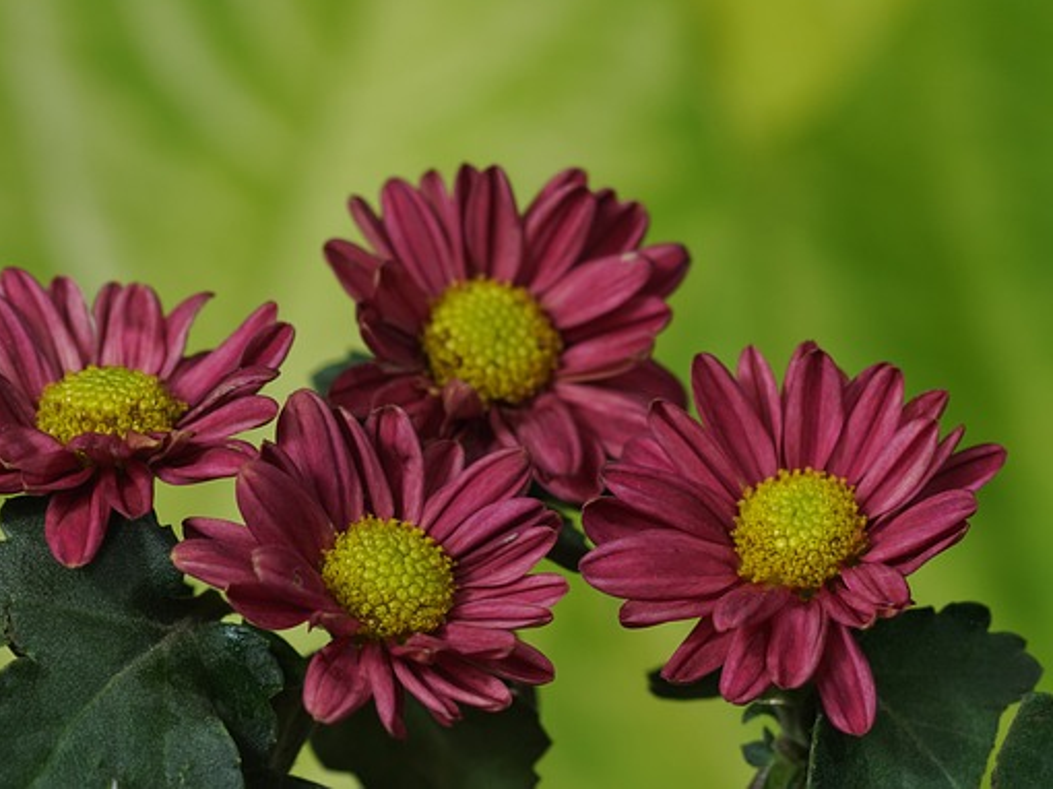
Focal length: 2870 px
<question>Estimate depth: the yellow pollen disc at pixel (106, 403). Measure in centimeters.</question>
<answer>The yellow pollen disc at pixel (106, 403) appears at a camera distance of 33.0 cm.</answer>
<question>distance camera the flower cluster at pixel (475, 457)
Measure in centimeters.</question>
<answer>The flower cluster at pixel (475, 457) sits 34.7 cm from the camera.</answer>
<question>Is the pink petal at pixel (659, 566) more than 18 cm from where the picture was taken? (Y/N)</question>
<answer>Y.</answer>
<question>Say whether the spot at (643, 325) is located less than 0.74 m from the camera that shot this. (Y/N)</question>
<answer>Y.</answer>
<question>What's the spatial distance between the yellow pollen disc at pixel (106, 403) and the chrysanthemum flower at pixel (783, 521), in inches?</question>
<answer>The 3D distance between the yellow pollen disc at pixel (106, 403) and the chrysanthemum flower at pixel (783, 521) comes to 3.1 in.</answer>
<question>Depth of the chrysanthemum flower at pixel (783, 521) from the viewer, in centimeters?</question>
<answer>From the viewpoint of this photo, the chrysanthemum flower at pixel (783, 521) is 32.0 cm away.</answer>
